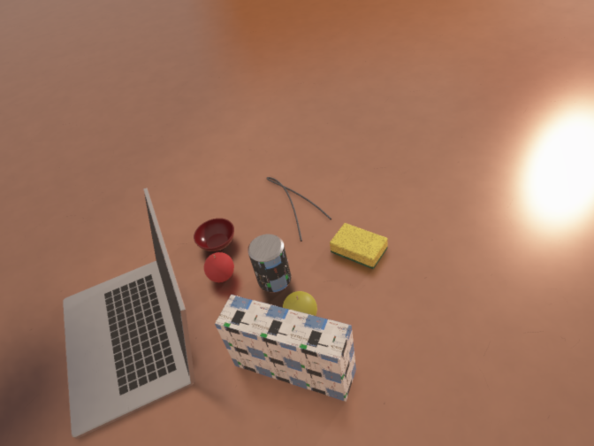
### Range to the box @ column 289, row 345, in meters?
0.712 m

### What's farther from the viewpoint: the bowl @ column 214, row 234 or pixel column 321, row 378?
the bowl @ column 214, row 234

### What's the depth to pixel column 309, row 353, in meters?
0.706 m

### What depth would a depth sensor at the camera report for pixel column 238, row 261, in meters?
1.046 m

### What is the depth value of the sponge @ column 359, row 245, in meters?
0.986 m

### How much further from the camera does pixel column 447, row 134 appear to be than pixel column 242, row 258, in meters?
0.213 m

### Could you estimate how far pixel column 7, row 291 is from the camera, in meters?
1.082 m

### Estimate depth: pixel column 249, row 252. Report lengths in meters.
0.912 m

